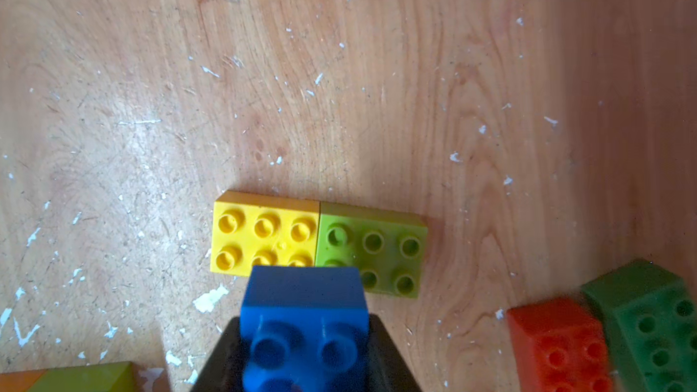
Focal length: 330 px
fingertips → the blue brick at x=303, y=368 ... 0.021 metres
